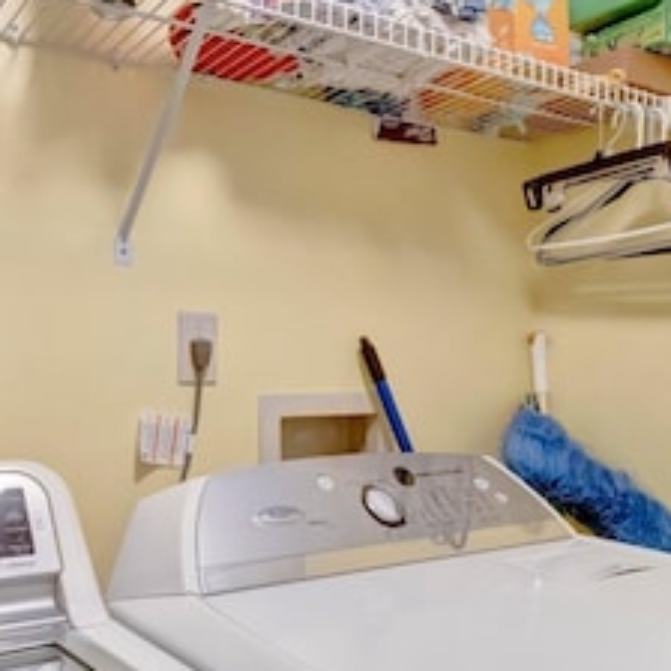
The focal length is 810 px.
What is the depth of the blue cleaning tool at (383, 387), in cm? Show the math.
Edge pixels: (360, 336), (407, 453)
Real size across the line of sight ≈ 23.7 cm
Apparent size = √((407 − 360)² + (453 − 336)²) = 126 px
Distance from the camera = focal length × real size ÷ apparent size = 810 × 23.7 ÷ 126 = 152.4 cm
